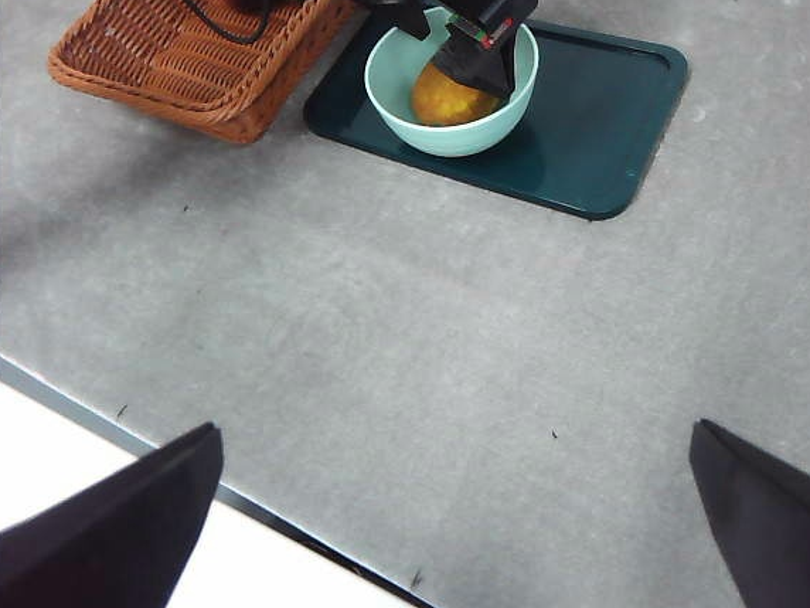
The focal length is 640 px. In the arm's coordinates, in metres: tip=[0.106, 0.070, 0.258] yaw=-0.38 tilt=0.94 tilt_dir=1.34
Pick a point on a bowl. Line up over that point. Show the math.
Bowl: at (404, 101)
Where the gripper would land: (547, 594)
Offset right in the image ≈ -0.079 m
Offset up in the image ≈ 0.319 m
Image right, in the arm's axes = (cos(yaw), sin(yaw)) = (cos(-0.38), sin(-0.38)) = (0.929, -0.371)
Image up, in the arm's axes = (-sin(yaw), cos(yaw)) = (0.371, 0.929)
Move = offset right × image right + offset up × image up = -0.079 × (0.929, -0.371) + 0.319 × (0.371, 0.929) = (0.045, 0.326) m
Goal = tip + move = (0.106, 0.070) + (0.045, 0.326) = (0.151, 0.396) m
Length of the move = √(0.045² + 0.326²) = 0.329 m
Already lined up (within 0.02 m)? 0.329 ≥ 0.02, so no
